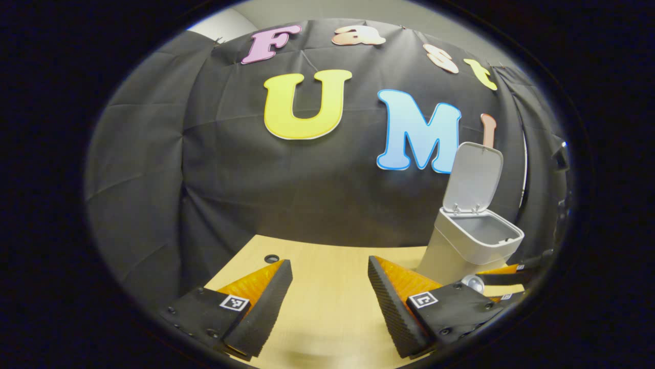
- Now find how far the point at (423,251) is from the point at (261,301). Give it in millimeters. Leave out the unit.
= 738
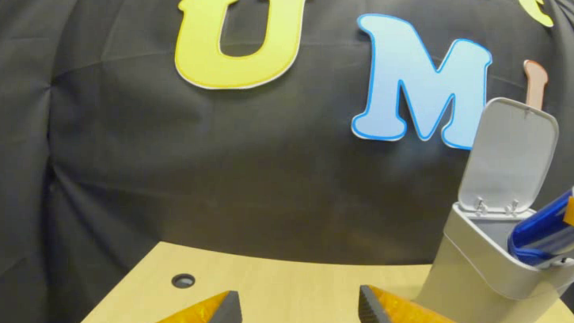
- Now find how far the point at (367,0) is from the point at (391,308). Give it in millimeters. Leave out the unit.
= 658
